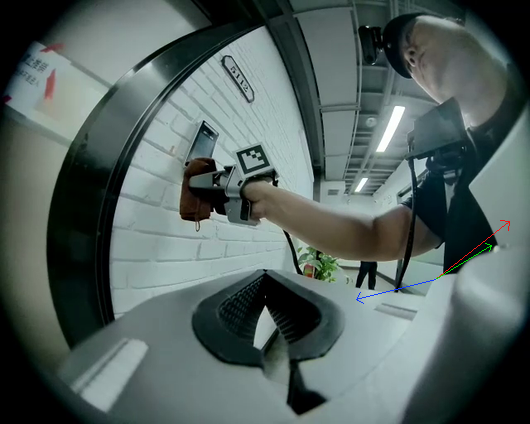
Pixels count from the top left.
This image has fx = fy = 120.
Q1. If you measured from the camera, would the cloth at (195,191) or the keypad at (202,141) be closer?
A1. cloth

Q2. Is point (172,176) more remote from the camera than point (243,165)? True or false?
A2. true

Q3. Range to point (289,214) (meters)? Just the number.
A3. 0.23

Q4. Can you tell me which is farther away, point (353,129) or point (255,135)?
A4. point (353,129)

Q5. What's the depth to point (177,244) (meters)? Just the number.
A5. 0.28

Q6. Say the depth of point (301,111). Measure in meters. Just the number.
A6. 2.01

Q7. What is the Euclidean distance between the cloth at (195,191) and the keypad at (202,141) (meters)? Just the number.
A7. 0.16

